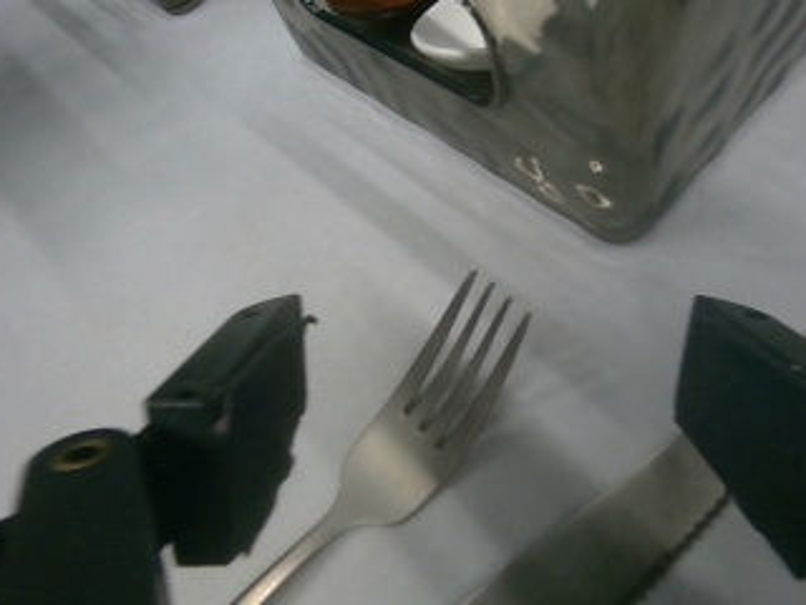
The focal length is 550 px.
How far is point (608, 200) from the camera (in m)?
0.124
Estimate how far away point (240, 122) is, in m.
0.198
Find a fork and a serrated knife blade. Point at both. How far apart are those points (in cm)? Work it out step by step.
Fork: pixel (409, 447), depth ≈ 12.9 cm
Serrated knife blade: pixel (600, 560), depth ≈ 11.0 cm
Offset across the image ≈ 4.3 cm
Depth offset = 12.9 - 11.0 = 1.9 cm
Straight-line distance = sqrt(offset across the image^2 + depth offset^2) = sqrt(4.3^2 + 1.9^2) = 4.7 cm
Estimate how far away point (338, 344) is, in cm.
14.8
